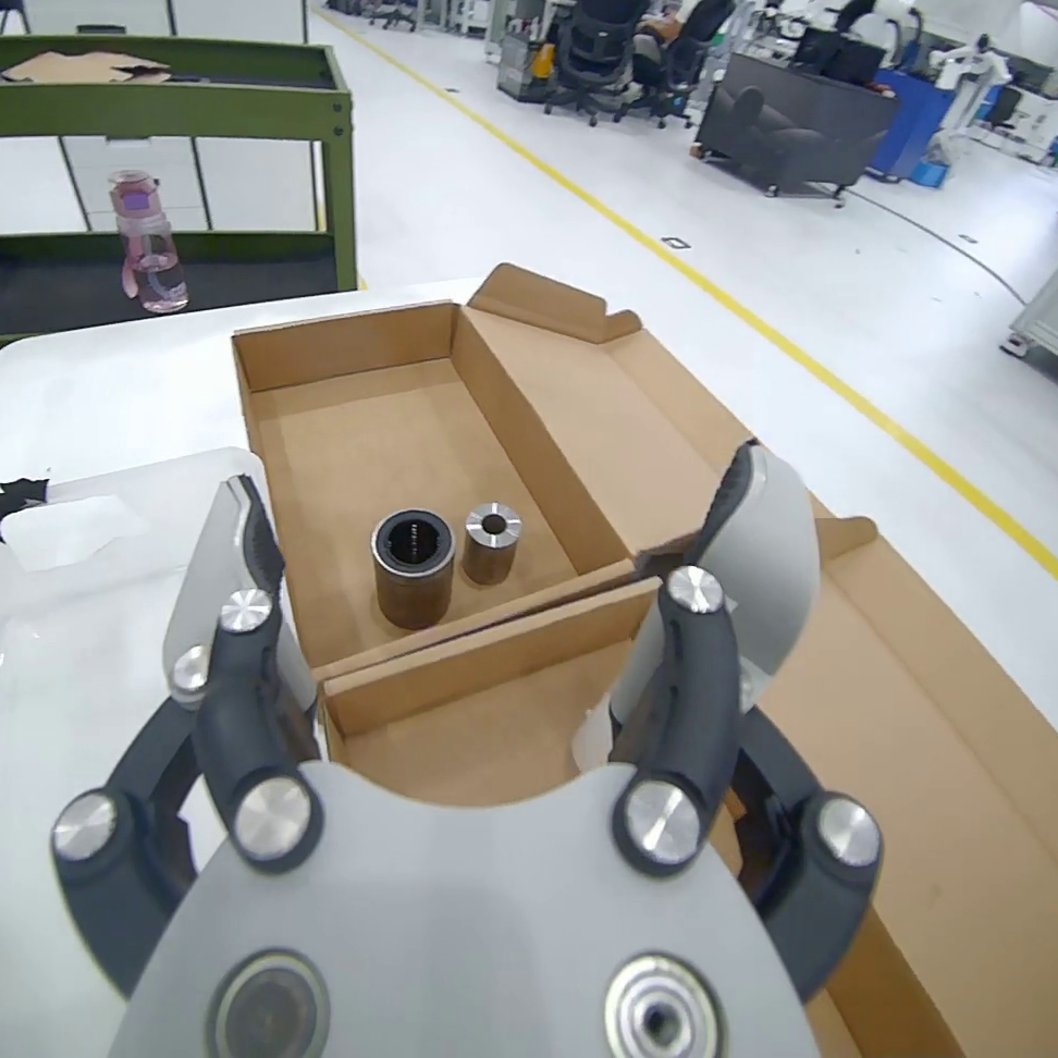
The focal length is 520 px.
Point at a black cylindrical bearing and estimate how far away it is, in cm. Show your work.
Location: (415, 544)
Endpoints: (374, 569), (453, 569)
Size in the image = 453 − 374 = 79 px
Real size ≈ 4.7 cm
Distance = focal length × real size / size in the image = 520 × 4.7 / 79 = 30.9 cm
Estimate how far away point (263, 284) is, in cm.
95.8
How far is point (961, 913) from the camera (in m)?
0.23
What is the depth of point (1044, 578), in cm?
127.7
